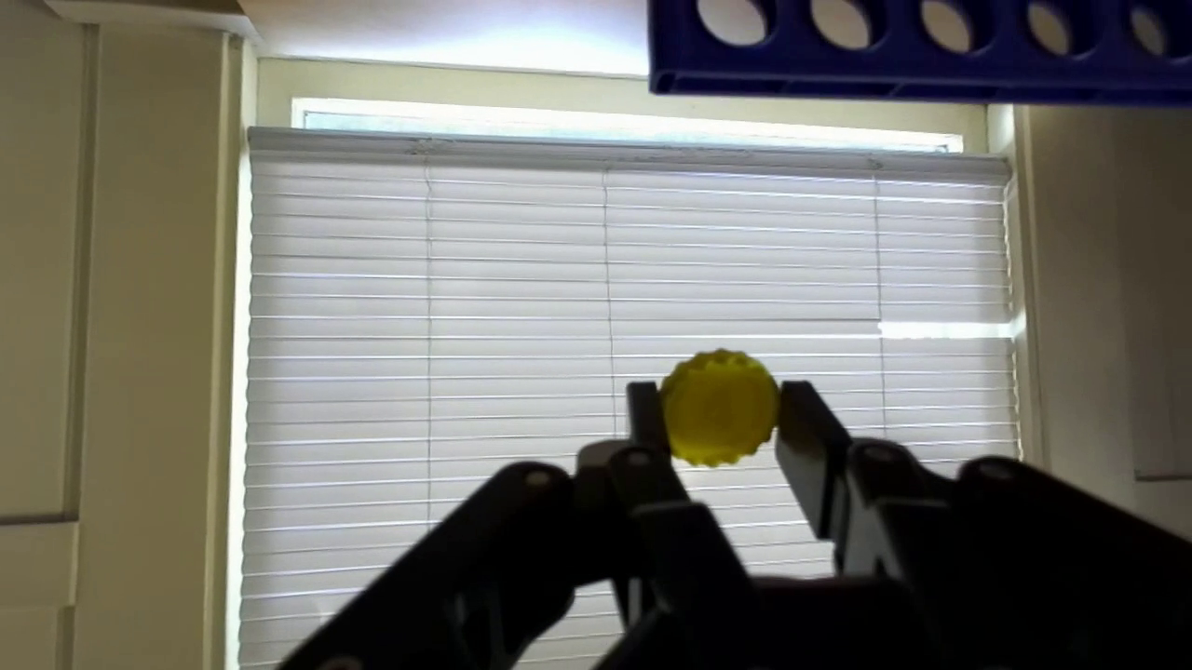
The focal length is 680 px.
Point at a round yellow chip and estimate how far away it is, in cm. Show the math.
Pixel: (718, 392)
Opposite edges: (710, 352), (732, 461)
Apparent size = sqrt((732 - 710)^2 + (461 - 352)^2) = 111 px
Actual size: about 2.7 cm
Depth = focal length * actual size / apparent size = 680 * 2.7 / 111 = 16.5 cm
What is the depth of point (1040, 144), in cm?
83.5
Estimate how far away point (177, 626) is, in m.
0.632
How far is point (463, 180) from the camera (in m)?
0.733
